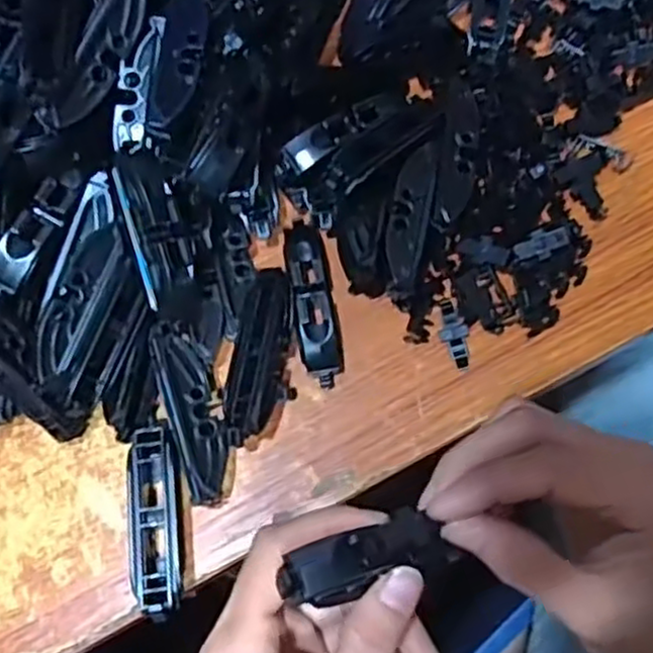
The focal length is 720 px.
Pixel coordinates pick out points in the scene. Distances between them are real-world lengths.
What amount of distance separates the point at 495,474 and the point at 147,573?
16.0cm

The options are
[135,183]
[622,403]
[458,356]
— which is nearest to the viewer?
[135,183]

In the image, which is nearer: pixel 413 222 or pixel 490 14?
pixel 413 222

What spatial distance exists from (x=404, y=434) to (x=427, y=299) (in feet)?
0.219

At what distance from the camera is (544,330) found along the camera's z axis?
342 mm

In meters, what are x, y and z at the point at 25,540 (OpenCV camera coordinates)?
(-0.131, 0.094, 0.323)

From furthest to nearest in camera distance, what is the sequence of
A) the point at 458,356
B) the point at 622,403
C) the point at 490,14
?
the point at 622,403, the point at 490,14, the point at 458,356

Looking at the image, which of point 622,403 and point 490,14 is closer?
point 490,14

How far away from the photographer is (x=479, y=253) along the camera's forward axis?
347 millimetres

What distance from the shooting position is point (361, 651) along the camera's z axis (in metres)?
0.228

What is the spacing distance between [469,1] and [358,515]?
11.31 inches

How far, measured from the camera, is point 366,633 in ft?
0.756

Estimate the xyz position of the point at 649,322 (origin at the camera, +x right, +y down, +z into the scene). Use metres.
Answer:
(0.158, -0.002, 0.343)

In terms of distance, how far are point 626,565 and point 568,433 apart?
0.148ft

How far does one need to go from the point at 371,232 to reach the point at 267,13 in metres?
0.121

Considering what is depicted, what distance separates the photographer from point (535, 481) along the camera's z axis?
0.746 feet

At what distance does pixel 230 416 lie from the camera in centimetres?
31.7

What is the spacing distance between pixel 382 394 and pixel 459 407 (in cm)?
3.7

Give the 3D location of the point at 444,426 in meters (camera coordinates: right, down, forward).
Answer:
(0.055, 0.046, 0.332)

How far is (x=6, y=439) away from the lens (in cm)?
33.7

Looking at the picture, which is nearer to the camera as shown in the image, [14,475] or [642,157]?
[14,475]

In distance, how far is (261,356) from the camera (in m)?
0.321

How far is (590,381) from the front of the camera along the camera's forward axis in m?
0.550
